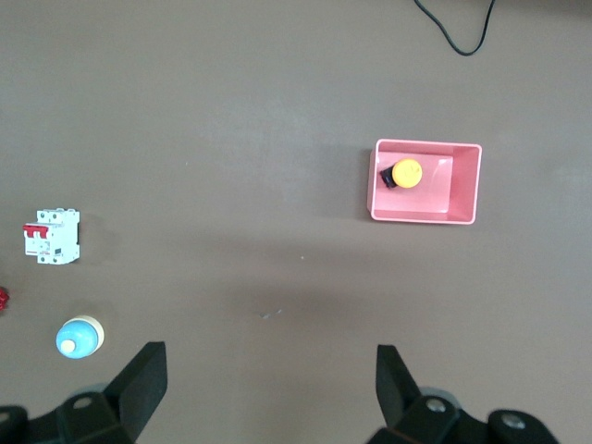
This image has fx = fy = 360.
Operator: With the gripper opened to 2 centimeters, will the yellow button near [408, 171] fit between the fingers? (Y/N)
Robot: N
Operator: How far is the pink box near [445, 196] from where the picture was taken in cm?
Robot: 55.6
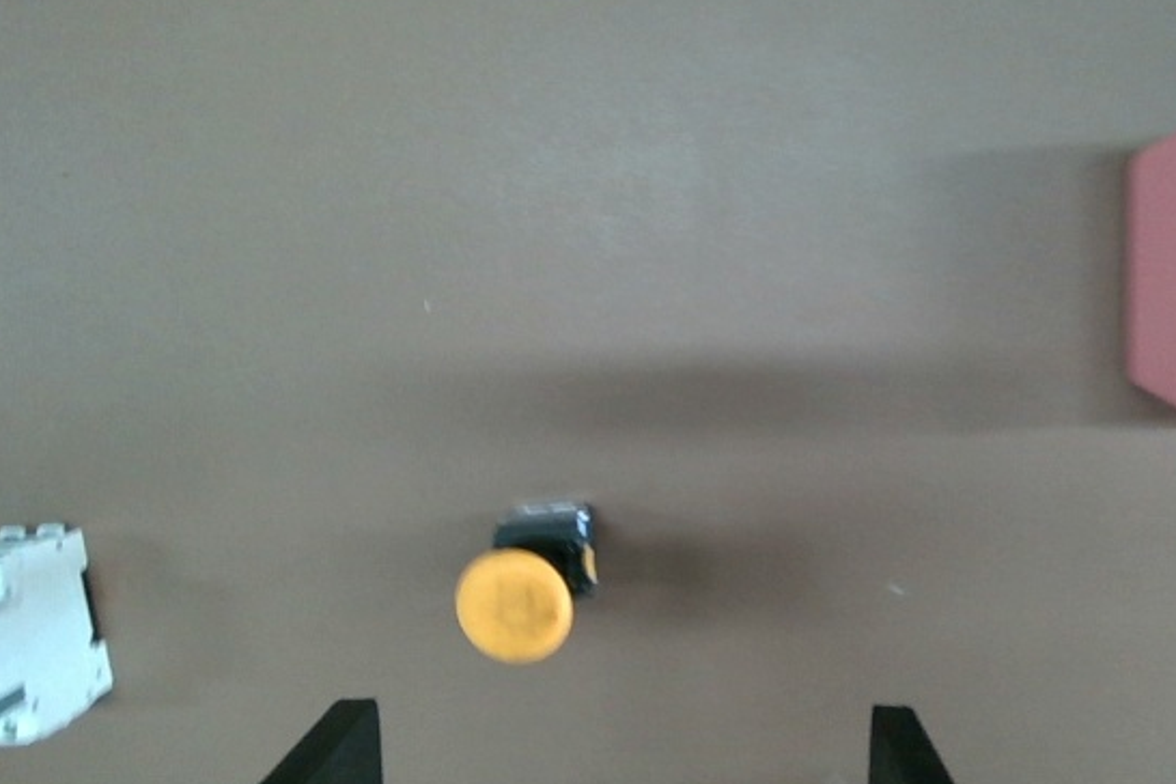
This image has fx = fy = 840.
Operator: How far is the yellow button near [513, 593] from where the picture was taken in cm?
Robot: 27.8
